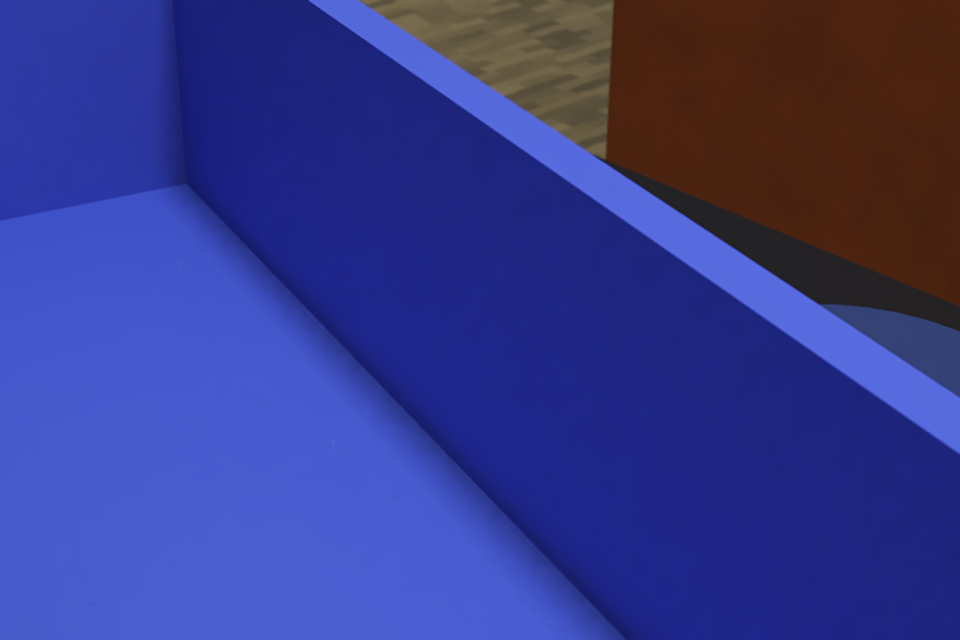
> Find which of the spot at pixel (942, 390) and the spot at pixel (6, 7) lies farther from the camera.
spot at pixel (6, 7)
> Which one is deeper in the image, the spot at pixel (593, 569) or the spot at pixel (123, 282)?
spot at pixel (123, 282)
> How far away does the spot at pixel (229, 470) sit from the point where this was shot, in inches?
12.6
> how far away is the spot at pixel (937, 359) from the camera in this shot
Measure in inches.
12.9
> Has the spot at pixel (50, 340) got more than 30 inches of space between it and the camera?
No
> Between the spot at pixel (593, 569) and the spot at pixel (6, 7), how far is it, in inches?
7.9
